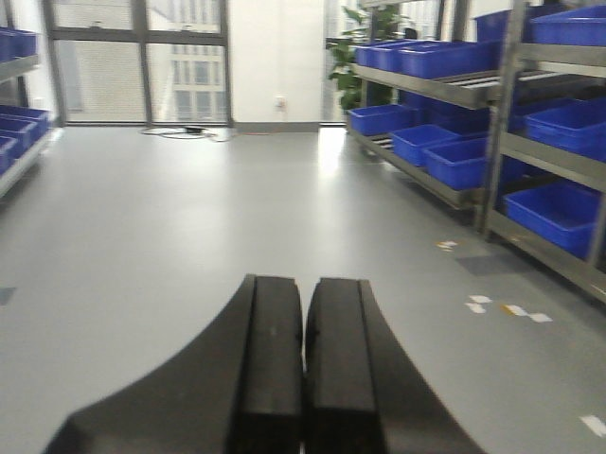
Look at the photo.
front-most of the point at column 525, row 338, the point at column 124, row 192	The point at column 525, row 338
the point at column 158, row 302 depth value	6 ft
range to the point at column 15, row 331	6 ft
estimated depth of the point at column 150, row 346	5 ft
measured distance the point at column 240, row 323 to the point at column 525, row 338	5 ft
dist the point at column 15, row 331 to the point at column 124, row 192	4 ft
